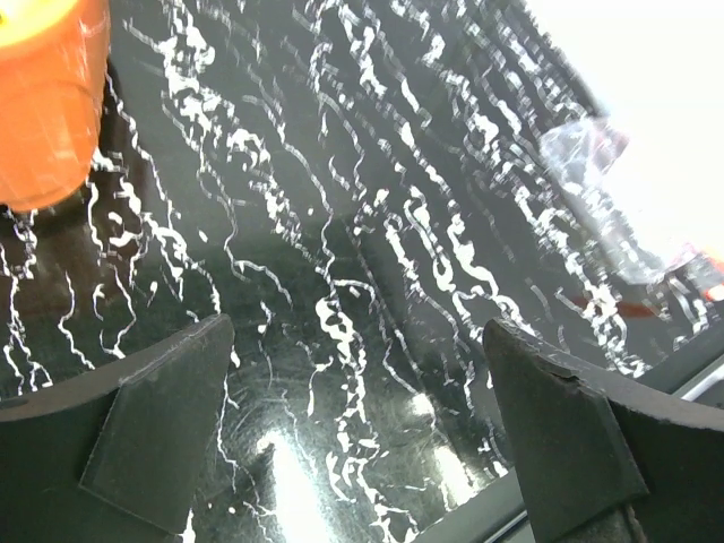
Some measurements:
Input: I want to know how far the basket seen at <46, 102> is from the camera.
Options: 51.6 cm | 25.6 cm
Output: 25.6 cm
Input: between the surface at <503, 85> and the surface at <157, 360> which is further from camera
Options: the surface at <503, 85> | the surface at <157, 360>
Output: the surface at <503, 85>
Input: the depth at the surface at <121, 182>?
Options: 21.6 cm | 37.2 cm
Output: 37.2 cm
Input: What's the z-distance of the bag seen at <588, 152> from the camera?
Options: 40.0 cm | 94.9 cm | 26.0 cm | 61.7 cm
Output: 61.7 cm
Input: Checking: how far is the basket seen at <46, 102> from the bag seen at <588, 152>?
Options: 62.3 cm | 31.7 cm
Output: 62.3 cm
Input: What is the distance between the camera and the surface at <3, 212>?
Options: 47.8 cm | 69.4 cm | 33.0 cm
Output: 33.0 cm
